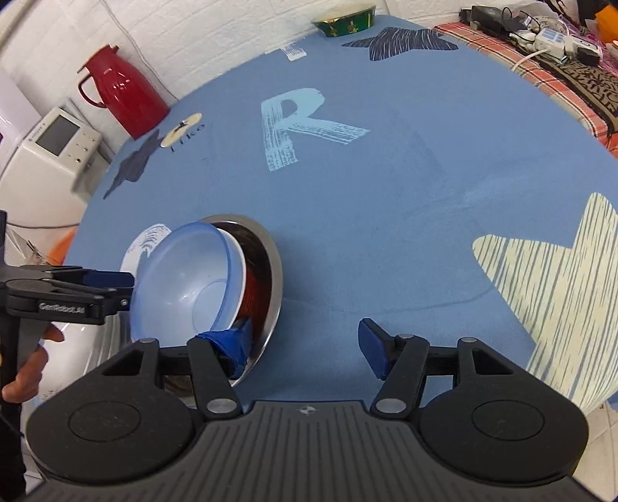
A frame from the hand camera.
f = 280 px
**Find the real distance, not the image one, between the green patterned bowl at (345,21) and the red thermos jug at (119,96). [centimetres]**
59 cm

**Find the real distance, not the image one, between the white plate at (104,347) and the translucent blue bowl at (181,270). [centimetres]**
13 cm

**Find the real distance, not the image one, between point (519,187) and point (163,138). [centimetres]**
64 cm

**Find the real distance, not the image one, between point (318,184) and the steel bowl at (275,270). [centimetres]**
14 cm

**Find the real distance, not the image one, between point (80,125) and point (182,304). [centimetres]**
89 cm

